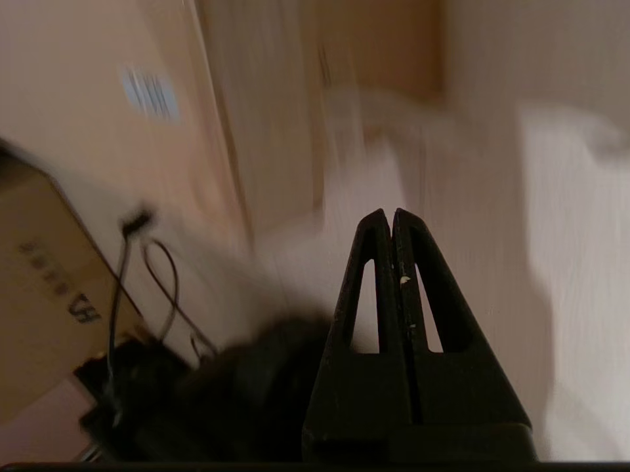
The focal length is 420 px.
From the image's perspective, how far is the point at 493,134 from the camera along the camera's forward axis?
0.739 ft

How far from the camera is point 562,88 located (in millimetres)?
188

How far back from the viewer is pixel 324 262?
15.81 inches

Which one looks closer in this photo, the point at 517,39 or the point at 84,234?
the point at 517,39

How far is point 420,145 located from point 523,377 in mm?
199

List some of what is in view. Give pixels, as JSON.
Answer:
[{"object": "shoebox", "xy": [130, 98]}]

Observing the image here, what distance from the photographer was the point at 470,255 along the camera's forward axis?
278mm

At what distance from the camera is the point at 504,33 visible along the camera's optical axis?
196mm

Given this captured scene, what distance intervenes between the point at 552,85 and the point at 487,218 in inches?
3.46

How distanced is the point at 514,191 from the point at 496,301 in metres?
0.088

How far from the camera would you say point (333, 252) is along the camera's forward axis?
1.251 feet

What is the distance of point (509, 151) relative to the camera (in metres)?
0.223

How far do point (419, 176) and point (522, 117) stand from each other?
0.081m

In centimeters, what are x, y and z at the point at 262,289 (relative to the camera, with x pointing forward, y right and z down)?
(53.5, -6.4, 6.6)

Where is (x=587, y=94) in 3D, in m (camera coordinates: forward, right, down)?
(0.180, 0.124, -0.064)

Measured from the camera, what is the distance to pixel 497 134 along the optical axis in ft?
0.732
